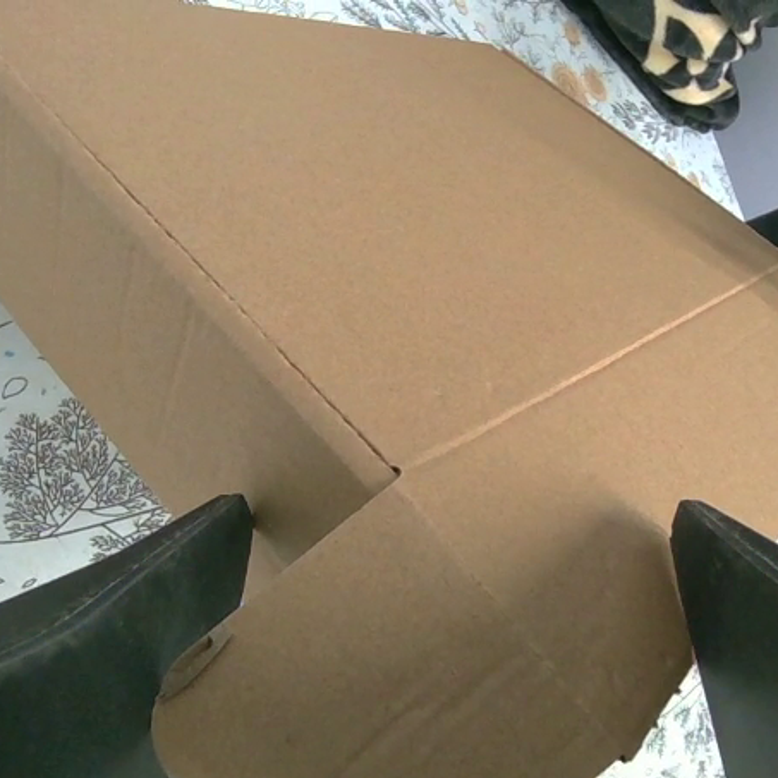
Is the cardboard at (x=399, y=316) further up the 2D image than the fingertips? Yes.
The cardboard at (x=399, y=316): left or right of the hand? Left.
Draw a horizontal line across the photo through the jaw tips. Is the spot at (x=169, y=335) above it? Yes.
